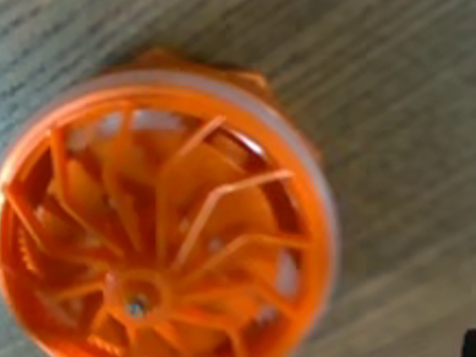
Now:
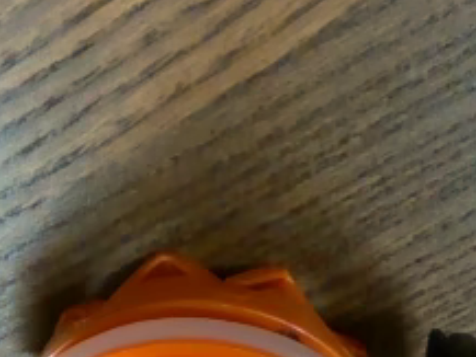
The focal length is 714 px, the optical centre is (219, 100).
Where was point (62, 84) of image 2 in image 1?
out of view
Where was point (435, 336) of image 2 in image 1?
on the gripper
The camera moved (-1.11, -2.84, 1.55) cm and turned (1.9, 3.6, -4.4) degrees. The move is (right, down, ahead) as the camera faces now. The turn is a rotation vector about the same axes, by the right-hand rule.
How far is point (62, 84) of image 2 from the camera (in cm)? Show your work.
Match in image 1: out of view, so can't triangulate
Depth: about 9.8 cm
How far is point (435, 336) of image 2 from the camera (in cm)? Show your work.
Match in image 1: it moves with the camera, so can't triangulate
Depth: about 9.4 cm
